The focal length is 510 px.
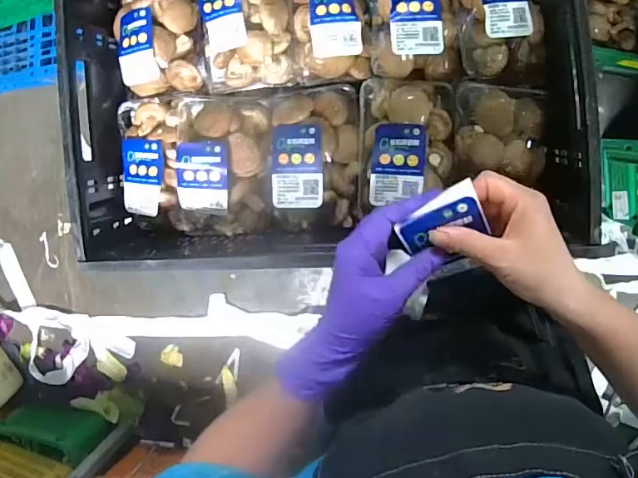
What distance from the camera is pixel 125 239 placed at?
62.1cm

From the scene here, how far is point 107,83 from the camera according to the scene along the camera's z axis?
1.969 ft

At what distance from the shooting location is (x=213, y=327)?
1319 millimetres

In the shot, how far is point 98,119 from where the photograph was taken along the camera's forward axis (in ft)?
1.915

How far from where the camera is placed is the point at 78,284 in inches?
53.89

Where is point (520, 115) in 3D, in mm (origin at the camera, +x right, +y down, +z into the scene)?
(220, -133, 516)

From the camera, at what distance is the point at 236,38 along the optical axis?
539mm

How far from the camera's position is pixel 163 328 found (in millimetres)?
1366

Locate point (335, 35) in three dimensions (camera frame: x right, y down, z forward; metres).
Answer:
(0.020, -0.231, 0.552)

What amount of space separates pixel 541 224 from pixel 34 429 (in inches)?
59.65

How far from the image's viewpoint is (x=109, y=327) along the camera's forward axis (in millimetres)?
1392

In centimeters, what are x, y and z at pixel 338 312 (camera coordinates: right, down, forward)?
(1.4, 5.3, 36.8)

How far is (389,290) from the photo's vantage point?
1.182 feet
